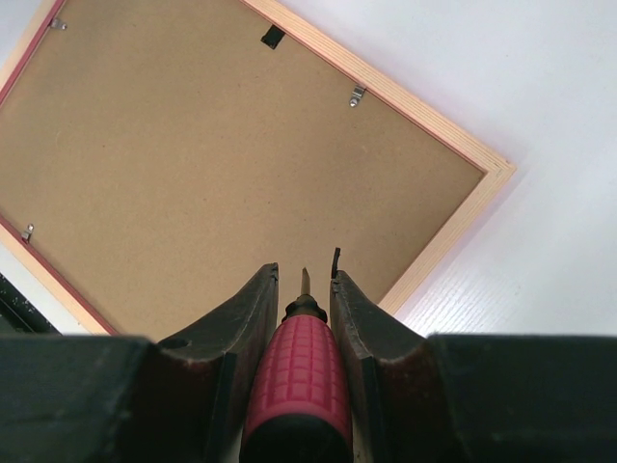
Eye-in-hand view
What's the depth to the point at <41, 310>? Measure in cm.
Depth: 37.7 cm.
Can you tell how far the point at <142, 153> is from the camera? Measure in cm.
The depth is 34.0 cm.
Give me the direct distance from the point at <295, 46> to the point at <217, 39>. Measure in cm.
Approximately 7.1 cm.
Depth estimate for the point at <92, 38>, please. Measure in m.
About 0.354 m.
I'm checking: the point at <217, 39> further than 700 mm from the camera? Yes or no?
No
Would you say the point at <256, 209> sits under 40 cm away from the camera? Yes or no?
Yes
